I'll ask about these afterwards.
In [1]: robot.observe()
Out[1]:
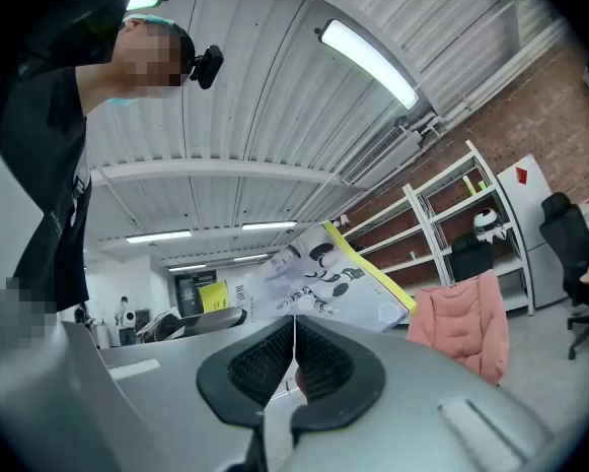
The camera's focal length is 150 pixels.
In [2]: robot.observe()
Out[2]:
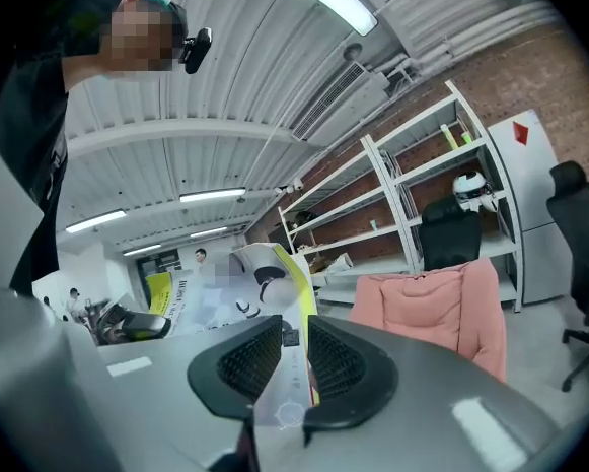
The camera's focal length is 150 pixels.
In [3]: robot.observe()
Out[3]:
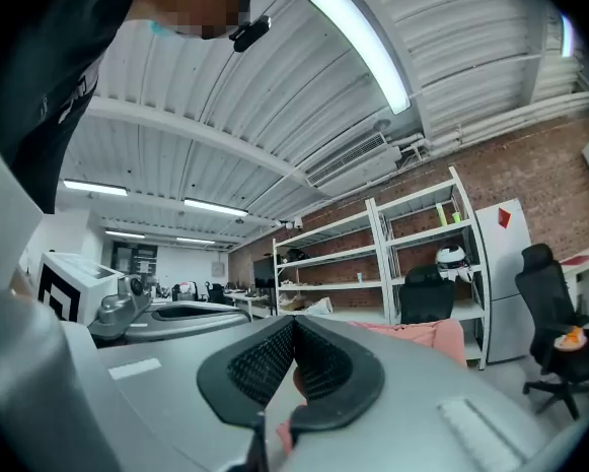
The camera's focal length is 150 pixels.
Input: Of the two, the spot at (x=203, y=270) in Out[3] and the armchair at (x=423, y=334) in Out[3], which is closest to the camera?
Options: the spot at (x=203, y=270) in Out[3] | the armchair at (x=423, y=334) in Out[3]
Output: the armchair at (x=423, y=334) in Out[3]
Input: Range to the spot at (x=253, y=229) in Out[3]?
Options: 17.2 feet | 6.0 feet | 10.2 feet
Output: 17.2 feet
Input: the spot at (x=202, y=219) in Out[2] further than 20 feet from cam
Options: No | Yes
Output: No
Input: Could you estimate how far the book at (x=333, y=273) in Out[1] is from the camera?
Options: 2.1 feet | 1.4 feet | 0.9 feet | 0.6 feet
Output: 0.6 feet
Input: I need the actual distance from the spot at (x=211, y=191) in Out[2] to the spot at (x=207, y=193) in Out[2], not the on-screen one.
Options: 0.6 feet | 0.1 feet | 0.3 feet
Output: 0.3 feet
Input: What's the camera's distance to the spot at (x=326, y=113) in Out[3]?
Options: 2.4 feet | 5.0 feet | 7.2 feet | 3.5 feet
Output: 5.0 feet
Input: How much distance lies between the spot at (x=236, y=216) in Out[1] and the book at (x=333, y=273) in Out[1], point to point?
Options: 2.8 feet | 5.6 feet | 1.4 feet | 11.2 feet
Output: 11.2 feet
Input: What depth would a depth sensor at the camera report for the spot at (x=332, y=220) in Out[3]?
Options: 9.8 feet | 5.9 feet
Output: 9.8 feet
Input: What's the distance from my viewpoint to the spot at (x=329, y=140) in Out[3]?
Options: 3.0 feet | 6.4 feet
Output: 6.4 feet
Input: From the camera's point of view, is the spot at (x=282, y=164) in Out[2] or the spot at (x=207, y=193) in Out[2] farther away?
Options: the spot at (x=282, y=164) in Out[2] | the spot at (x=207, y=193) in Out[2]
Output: the spot at (x=282, y=164) in Out[2]
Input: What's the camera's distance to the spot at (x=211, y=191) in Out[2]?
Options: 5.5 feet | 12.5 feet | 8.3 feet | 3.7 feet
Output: 8.3 feet
